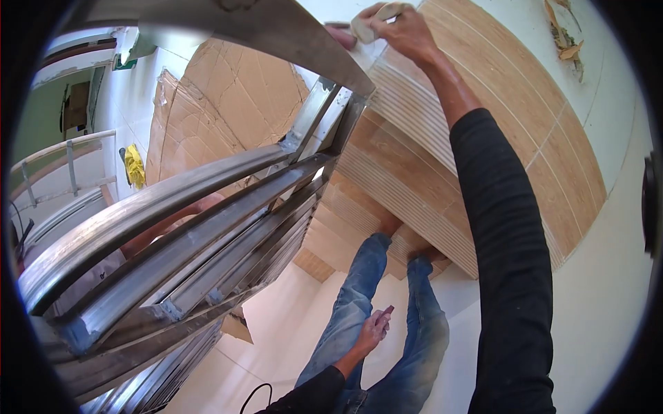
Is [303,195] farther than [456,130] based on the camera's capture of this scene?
Yes

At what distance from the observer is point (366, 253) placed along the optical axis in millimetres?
826

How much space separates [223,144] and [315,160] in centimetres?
31.0

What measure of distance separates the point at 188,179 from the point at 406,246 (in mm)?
972

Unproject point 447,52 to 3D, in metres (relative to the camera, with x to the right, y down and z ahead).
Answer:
(0.232, -0.316, 0.306)

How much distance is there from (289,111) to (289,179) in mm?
211

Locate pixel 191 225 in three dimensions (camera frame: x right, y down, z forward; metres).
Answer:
(-0.139, 0.019, 0.170)

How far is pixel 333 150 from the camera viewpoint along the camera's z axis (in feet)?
1.855

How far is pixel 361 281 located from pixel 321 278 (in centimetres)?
378.4

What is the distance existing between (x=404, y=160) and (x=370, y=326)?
0.496m

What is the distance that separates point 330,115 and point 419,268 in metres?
0.721

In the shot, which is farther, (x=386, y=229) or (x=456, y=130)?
(x=386, y=229)

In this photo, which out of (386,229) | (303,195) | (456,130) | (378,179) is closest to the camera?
(456,130)

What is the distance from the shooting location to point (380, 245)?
0.835 metres

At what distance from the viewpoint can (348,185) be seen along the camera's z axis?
943 mm

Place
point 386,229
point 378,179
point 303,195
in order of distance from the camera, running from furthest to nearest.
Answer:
point 386,229
point 378,179
point 303,195

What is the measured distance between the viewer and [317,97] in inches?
12.19

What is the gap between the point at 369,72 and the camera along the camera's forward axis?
1.227 ft

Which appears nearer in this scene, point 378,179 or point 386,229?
point 378,179

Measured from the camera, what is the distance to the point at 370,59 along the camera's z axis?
14.24 inches

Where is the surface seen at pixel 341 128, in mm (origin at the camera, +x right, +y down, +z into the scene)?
(15, -189, 501)

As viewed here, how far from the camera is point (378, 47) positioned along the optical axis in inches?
13.59

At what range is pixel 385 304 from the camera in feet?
3.897
